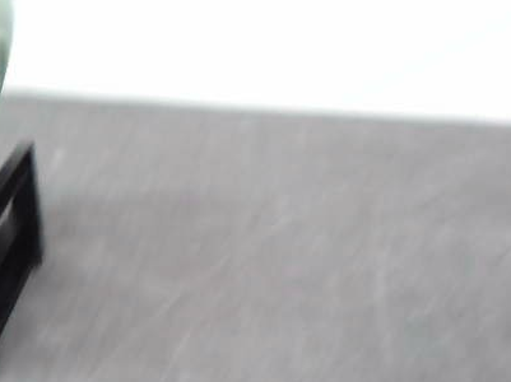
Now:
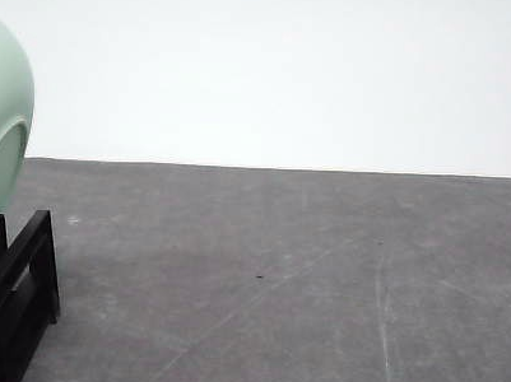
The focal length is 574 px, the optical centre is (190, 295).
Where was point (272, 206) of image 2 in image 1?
[267, 147]
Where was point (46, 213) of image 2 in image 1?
[28, 148]
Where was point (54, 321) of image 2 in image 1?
[38, 264]
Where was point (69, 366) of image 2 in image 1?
[55, 311]
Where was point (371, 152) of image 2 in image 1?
[372, 91]
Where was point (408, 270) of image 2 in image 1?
[407, 217]
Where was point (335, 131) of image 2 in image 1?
[336, 67]
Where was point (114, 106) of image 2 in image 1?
[101, 33]
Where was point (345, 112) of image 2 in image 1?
[347, 47]
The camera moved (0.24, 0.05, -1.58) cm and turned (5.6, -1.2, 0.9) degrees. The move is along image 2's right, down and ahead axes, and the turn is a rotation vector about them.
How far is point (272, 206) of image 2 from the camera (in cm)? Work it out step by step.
Same point in image 1: (267, 147)
Lens distortion: small
Corrected for the turn = (267, 147) rotated by (-5.6, 1.2, -0.9) degrees = (276, 204)
Shift in x = 276 − 272 = 4 px, too small to triangulate
Depth by eye ≈ 59.7 cm
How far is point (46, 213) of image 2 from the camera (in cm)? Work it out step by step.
Same point in image 1: (28, 148)
Lens distortion: small
Corrected for the turn = (28, 148) rotated by (-5.6, 1.2, -0.9) degrees = (42, 210)
Shift in x = 42 − 46 = -4 px, too small to triangulate
Depth by eye ≈ 36.3 cm
